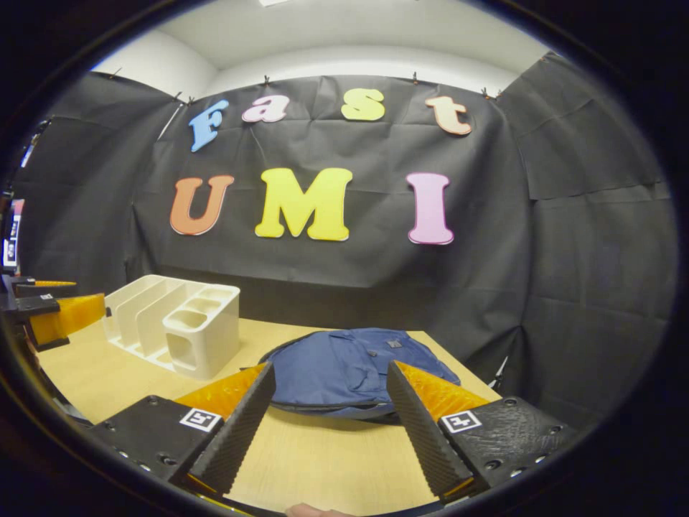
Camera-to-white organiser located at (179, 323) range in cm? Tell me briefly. About 39.7 cm.
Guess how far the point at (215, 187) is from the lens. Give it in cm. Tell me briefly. Approximately 88.9 cm.
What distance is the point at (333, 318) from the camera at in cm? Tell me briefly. Somewhere near 84.2 cm.
